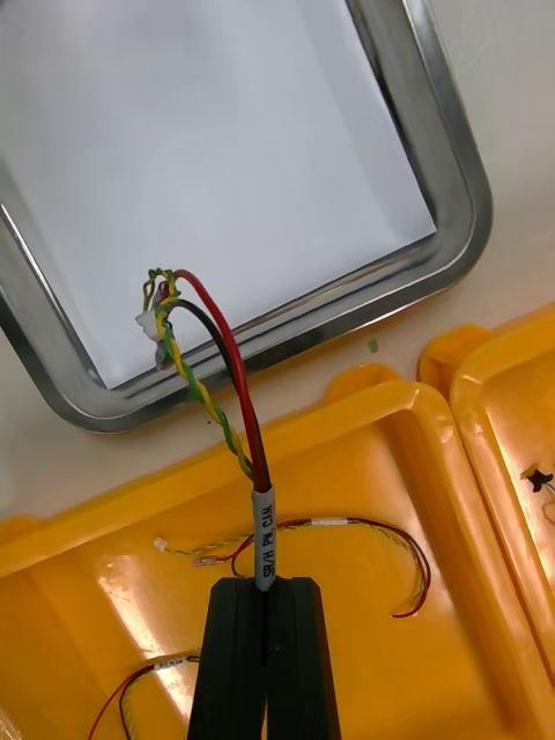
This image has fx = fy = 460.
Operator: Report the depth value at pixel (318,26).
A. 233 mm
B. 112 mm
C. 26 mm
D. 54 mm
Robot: A. 233 mm
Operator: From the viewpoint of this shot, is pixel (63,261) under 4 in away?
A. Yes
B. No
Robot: B. No
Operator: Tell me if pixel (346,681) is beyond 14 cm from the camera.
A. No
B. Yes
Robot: B. Yes
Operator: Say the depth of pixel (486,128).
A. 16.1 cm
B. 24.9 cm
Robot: B. 24.9 cm
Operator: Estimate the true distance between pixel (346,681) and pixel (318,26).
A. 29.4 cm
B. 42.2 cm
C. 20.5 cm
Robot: B. 42.2 cm
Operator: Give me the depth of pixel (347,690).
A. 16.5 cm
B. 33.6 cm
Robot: B. 33.6 cm
